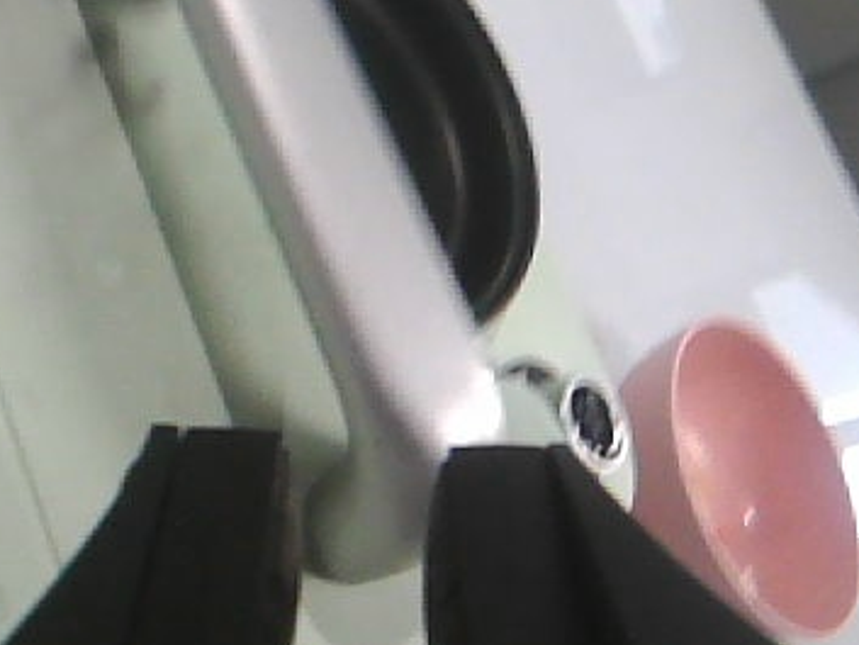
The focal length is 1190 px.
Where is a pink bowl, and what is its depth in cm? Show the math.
Pixel: (743, 492)
Edge pixels: (666, 344), (810, 633)
Size in pixels = √((810 − 666)² + (633 − 344)²) = 323 px
Actual size ≈ 13.0 cm
Depth = focal length × actual size ÷ size in pixels = 1190 × 13.0 ÷ 323 = 47.9 cm
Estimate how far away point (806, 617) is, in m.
0.48
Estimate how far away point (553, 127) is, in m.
0.58
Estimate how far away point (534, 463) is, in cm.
10.9
